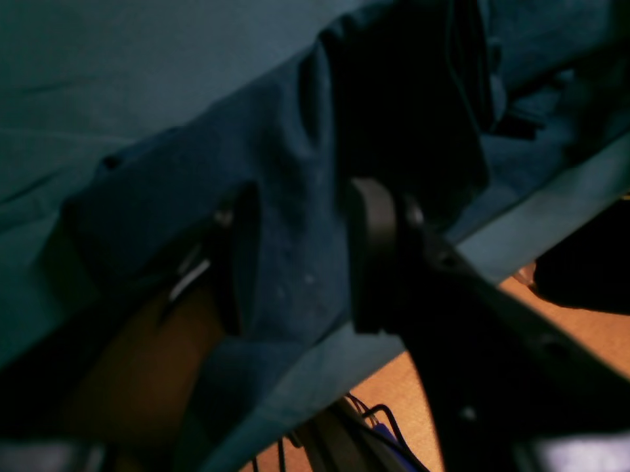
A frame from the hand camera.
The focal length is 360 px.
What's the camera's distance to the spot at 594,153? About 0.245 meters
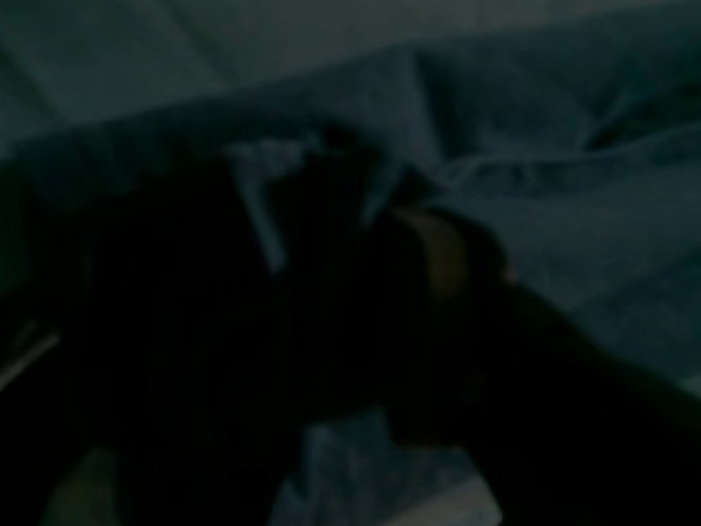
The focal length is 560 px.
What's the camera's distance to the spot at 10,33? About 0.112 meters
